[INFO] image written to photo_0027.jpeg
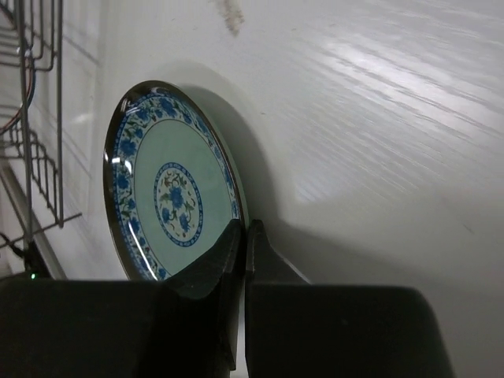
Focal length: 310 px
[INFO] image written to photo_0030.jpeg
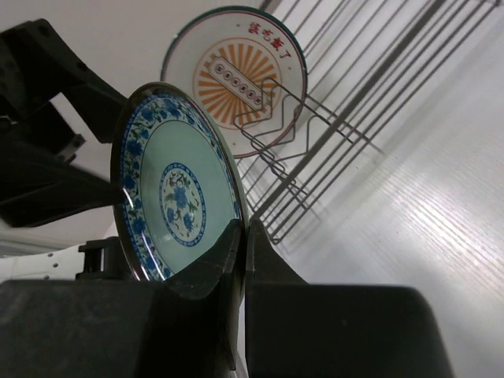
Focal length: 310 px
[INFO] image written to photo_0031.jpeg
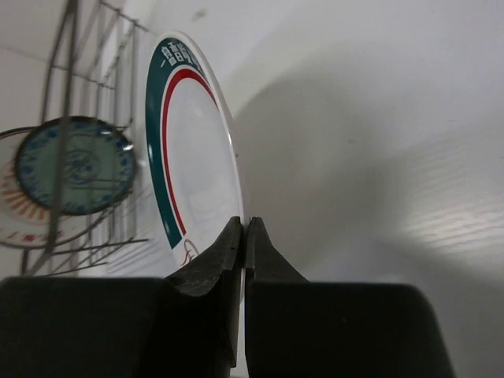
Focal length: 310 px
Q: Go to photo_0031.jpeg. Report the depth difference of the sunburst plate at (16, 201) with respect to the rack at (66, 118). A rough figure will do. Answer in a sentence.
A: I'd say 11 cm.
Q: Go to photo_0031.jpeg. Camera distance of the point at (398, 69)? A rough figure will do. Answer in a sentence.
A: The depth is 16 cm.
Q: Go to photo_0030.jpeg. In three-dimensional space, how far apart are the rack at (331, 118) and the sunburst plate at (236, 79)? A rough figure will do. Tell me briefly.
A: Around 14 cm, point to point.
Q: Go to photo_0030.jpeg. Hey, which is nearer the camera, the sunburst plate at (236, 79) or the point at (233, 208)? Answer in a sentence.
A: The point at (233, 208) sits closer.
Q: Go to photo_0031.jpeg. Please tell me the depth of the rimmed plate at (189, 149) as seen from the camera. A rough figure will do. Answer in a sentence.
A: It's roughly 23 cm from the lens.
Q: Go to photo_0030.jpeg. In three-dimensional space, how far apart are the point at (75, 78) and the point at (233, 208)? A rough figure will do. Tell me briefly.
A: Somewhere around 17 cm.
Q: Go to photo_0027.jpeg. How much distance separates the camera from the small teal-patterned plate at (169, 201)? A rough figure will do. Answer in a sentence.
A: I'd say 19 cm.
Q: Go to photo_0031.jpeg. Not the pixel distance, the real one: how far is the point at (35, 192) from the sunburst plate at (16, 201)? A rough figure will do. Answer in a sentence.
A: It comes to 10 cm.
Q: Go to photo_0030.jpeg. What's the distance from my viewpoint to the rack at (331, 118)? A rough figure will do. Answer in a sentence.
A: That's 43 cm.
